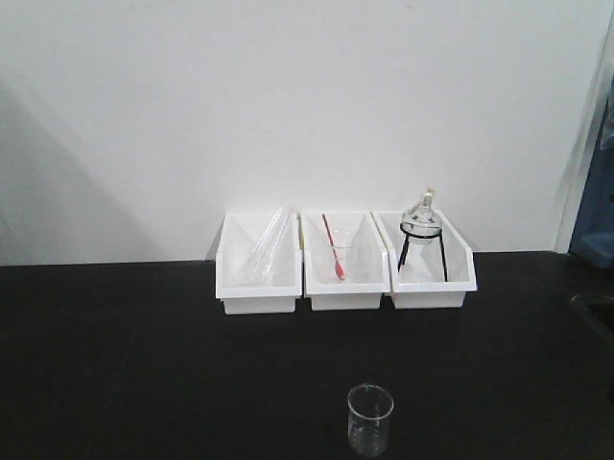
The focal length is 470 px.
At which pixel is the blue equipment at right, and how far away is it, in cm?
(592, 244), 104.5 cm
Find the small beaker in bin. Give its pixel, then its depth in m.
(341, 258), 0.994 m
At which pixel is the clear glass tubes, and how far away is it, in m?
(263, 242), 1.030 m
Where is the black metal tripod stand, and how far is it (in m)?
(403, 255), 1.053 m
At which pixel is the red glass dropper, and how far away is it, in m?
(339, 267), 0.985 m
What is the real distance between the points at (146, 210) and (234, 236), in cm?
19.6
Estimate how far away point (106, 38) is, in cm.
87.5
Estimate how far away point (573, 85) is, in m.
0.96
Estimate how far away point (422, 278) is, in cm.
99.7
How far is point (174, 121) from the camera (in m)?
0.94
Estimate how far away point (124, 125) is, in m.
0.94
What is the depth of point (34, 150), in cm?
94.6
